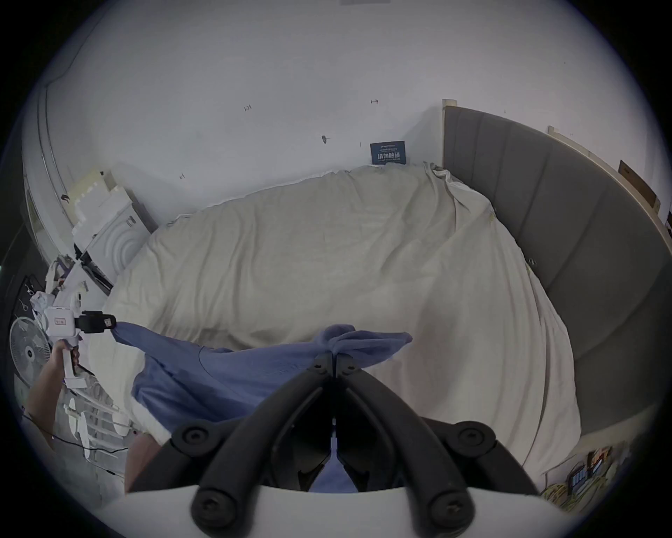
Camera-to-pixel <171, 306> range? Estimated at 497 mm.
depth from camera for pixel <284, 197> Close to 818 mm.
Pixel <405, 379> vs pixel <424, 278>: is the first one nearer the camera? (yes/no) yes
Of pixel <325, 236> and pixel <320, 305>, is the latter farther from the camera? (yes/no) no
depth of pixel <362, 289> 407 mm, roughly.
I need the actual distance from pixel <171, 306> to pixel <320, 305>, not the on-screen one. Estimated: 518 mm.
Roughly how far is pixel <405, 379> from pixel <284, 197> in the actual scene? About 809 mm apart.
